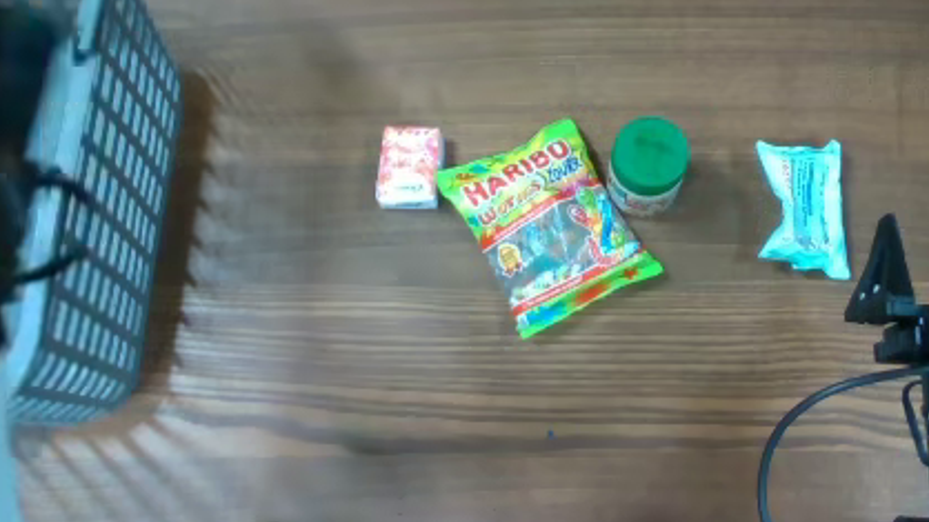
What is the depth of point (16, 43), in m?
0.505
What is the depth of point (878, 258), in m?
0.732
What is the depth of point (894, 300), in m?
0.676
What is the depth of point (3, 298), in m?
0.384
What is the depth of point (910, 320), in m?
0.684
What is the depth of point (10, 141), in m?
0.451
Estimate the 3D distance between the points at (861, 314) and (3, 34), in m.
0.555
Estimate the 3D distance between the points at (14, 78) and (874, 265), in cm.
56.0
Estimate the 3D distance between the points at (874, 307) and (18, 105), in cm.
53.2
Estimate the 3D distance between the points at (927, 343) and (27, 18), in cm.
57.0
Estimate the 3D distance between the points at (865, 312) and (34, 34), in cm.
54.0
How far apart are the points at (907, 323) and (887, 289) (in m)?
0.029
